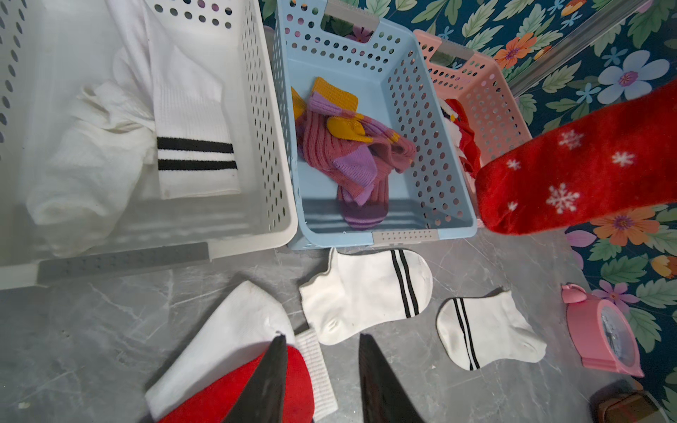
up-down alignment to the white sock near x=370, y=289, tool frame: down: 116 mm
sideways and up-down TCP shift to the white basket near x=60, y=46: left: 261 mm, up: 120 mm
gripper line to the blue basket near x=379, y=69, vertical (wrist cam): up: 109 mm
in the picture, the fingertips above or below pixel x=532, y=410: above
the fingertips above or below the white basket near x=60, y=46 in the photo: below
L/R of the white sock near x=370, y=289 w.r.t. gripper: right
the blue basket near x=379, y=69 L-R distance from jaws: right: 87 mm
